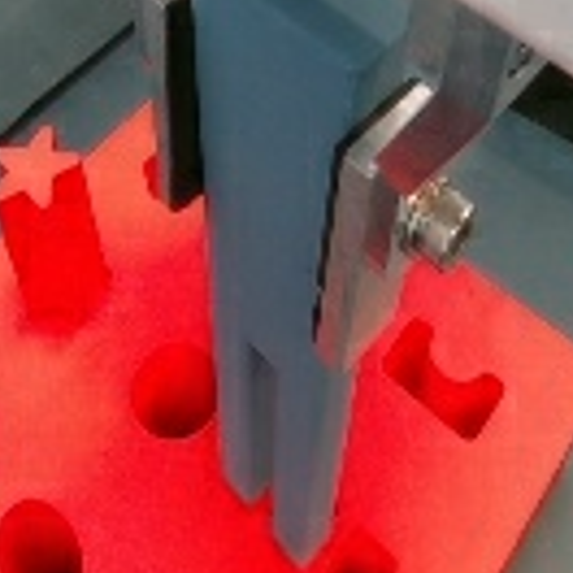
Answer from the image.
Find the real distance, not the image one, between the spot at pixel (141, 253) and the spot at pixel (553, 271). Answer: about 209mm
Find the real distance, not the image one, between the spot at pixel (453, 449) and the spot at pixel (531, 462). Answer: about 27mm
Find the real distance, not the image one, between the spot at pixel (327, 80) and the spot at pixel (184, 275). Answer: about 185mm
Please report the distance between the lens and the spot at pixel (553, 271). Answer: about 361mm
Please tell me the depth of the spot at pixel (531, 462) as seen from the camera. Answer: about 246mm
